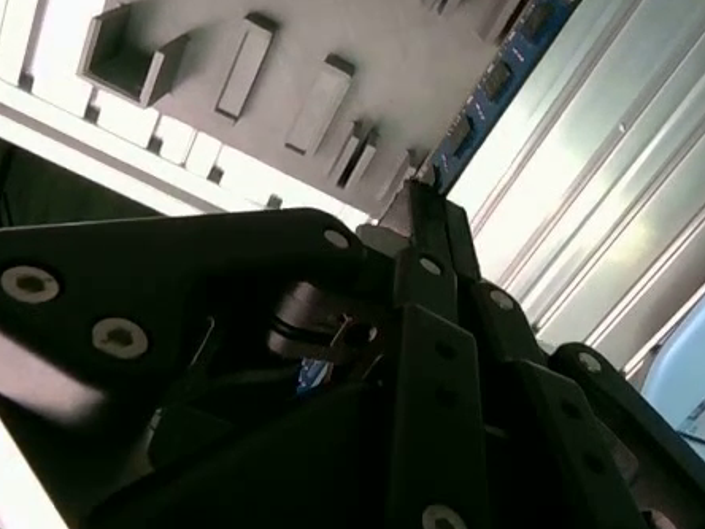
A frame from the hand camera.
Work out how far the spot at pixel x=97, y=151 is from the ram @ x=512, y=62.
Answer:
12.2 inches.
I need the depth offset of the spot at pixel x=570, y=270 relative to the ram @ x=512, y=62, please.
Answer:
9.6 inches.
What depth does the camera see the spot at pixel x=210, y=478 at?
Answer:
2.7 inches.
Where along the depth axis is the spot at pixel x=607, y=277, counting from the camera?
Answer:
16.1 inches.
Which is farther out, the spot at pixel x=416, y=270 or the spot at pixel x=97, y=151?
Answer:
The spot at pixel x=97, y=151.
Would you say the spot at pixel x=313, y=100 is behind the spot at pixel x=270, y=223, depth-wise, from the camera's view? (Y/N)
Answer:
Y.
Estimate the true distance between the spot at pixel x=570, y=270 and the spot at pixel x=210, y=478.
Answer:
14.8 inches.
